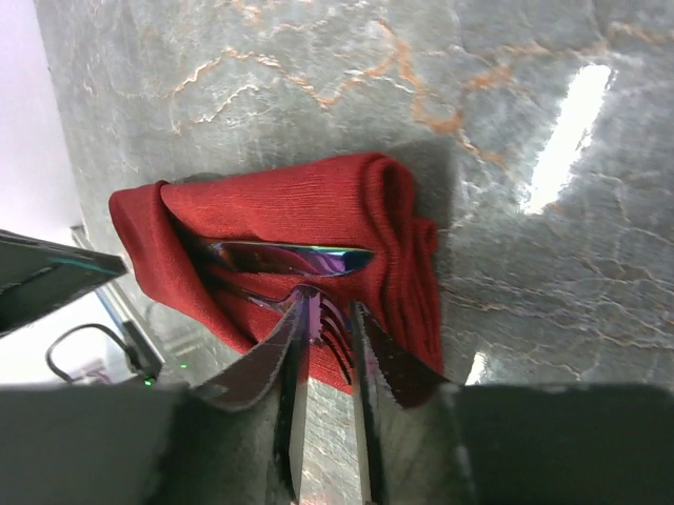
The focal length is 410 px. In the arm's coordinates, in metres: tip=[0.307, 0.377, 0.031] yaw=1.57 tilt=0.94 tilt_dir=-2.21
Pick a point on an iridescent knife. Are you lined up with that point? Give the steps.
Iridescent knife: at (237, 255)
Going straight down, the gripper lands at: (329, 310)
Offset right in the picture ≈ -0.064 m
Offset up in the picture ≈ 0.004 m
Picture right, in the arm's axes = (cos(yaw), sin(yaw)) = (cos(1.57), sin(1.57)) = (0.001, 1.000)
Picture up, in the arm's axes = (-sin(yaw), cos(yaw)) = (-1.000, 0.001)
Move = offset right * picture right + offset up * picture up = -0.064 * (0.001, 1.000) + 0.004 * (-1.000, 0.001) = (-0.004, -0.064) m
Goal = tip + move = (0.307, 0.377) + (-0.004, -0.064) = (0.303, 0.313) m
Length of the move = sqrt((-0.004)^2 + (-0.064)^2) = 0.064 m
Lined up (within 0.02 m)? 0.064 >= 0.02, so no
